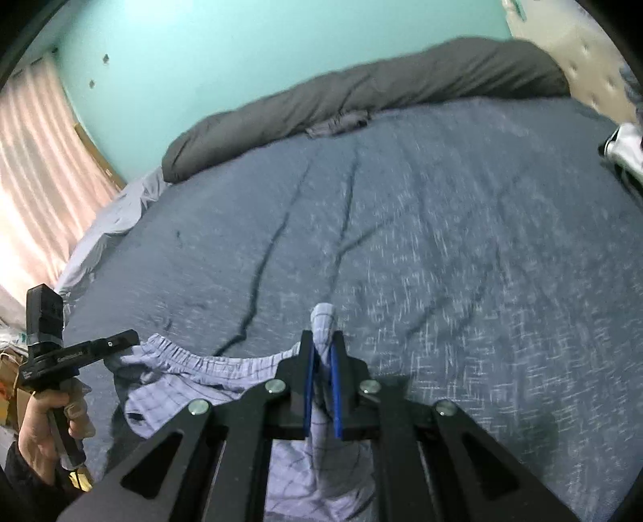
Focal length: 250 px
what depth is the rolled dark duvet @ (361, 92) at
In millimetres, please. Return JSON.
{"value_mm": 632}
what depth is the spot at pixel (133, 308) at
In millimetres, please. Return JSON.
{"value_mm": 421}
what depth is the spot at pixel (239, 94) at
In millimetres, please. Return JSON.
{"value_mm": 936}
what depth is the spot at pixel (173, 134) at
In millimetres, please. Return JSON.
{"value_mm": 1127}
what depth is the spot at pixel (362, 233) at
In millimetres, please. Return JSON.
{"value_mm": 308}
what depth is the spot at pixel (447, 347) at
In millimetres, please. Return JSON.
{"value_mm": 182}
